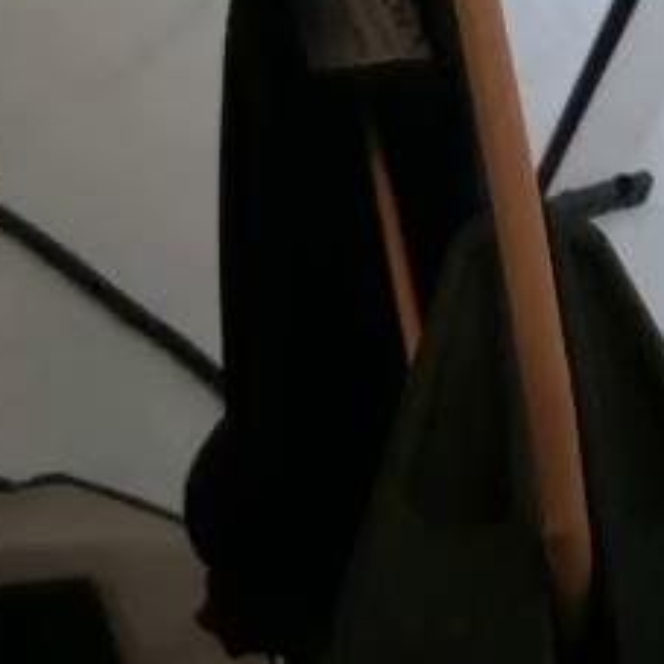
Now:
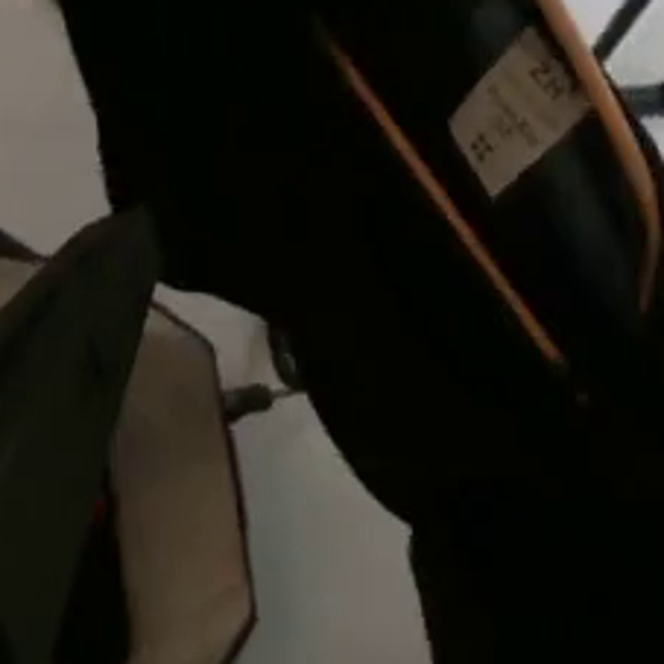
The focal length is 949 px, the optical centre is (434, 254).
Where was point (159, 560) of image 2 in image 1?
out of view
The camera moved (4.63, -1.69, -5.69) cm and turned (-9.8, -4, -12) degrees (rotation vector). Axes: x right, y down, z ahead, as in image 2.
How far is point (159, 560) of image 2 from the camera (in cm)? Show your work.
Same point in image 1: out of view, so can't triangulate
Depth ~ 74.7 cm
